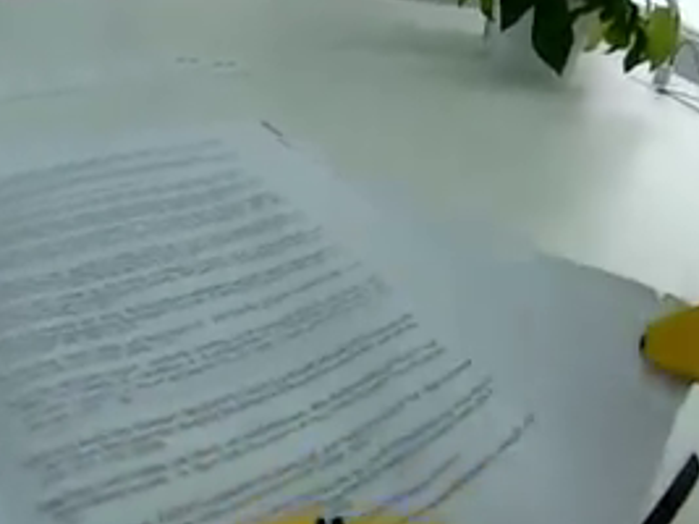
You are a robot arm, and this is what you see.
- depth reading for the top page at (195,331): 16.7 centimetres
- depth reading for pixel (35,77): 37.3 centimetres
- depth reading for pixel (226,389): 15.1 centimetres
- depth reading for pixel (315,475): 13.3 centimetres
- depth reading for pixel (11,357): 14.2 centimetres
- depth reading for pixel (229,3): 74.9 centimetres
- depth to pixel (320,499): 12.7 centimetres
